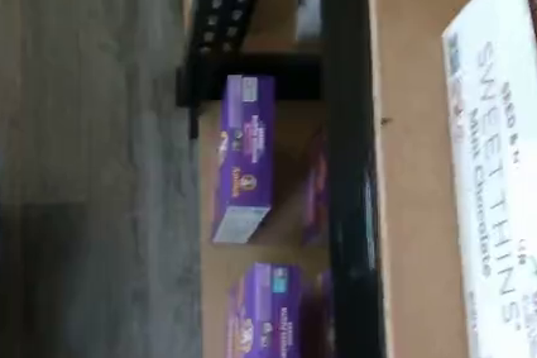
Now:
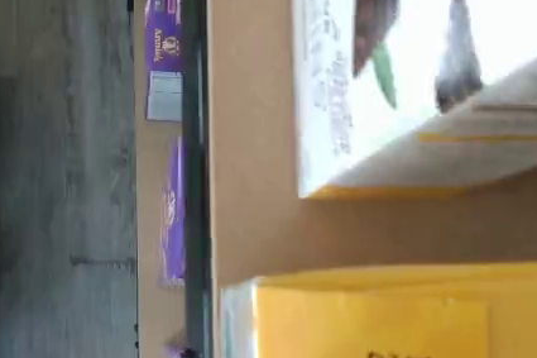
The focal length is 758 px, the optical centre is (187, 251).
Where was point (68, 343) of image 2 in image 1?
out of view
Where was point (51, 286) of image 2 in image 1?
out of view
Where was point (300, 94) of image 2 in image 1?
[474, 300]
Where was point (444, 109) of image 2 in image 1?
out of view
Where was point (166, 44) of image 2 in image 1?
[244, 181]
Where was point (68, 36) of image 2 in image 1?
[134, 163]
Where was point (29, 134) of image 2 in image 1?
[96, 256]
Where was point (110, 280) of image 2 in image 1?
out of view
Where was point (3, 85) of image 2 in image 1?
[72, 210]
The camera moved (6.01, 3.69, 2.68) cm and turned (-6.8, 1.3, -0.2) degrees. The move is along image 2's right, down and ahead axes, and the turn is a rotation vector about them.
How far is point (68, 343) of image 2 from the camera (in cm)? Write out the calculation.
Same point in image 1: out of view, so can't triangulate
Estimated depth: about 99.7 cm
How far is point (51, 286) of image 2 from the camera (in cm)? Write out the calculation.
Same point in image 1: out of view, so can't triangulate
Estimated depth: about 100.0 cm
